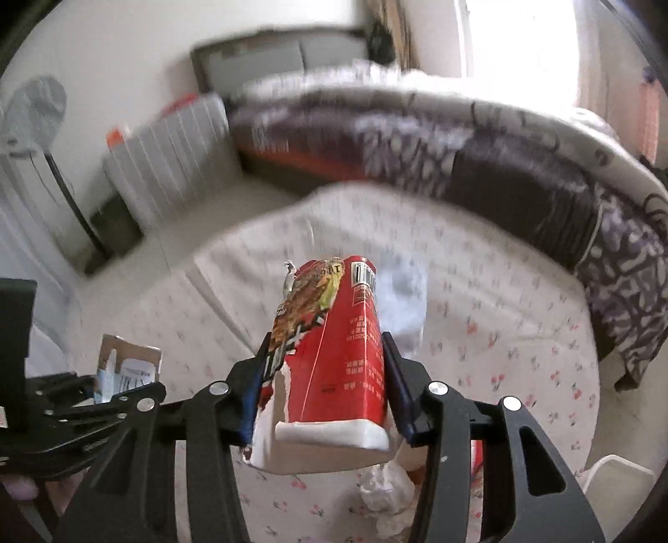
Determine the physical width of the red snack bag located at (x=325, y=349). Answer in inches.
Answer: 1.7
